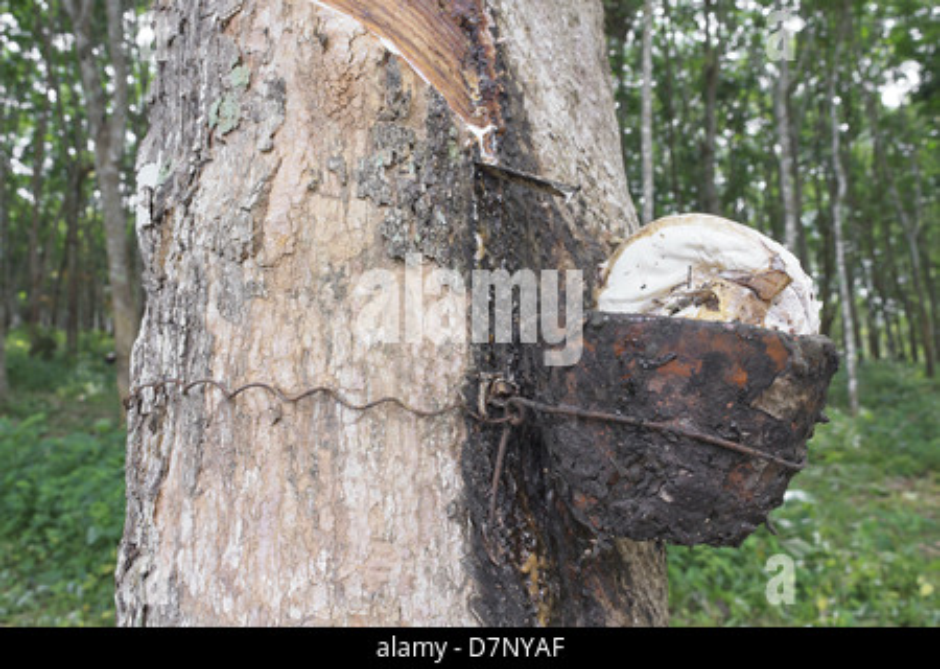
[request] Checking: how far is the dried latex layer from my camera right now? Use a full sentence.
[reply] The distance from the camera to the dried latex layer is 0.530 meters.
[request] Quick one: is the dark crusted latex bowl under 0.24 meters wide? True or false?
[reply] true
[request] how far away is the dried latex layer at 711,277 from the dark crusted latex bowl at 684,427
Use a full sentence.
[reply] Measured in 3D, the distance from the dark crusted latex bowl at 684,427 to the dried latex layer at 711,277 is 0.096 meters.
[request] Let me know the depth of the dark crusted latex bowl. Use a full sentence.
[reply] The camera's distance to the dark crusted latex bowl comes out to 0.481 meters.
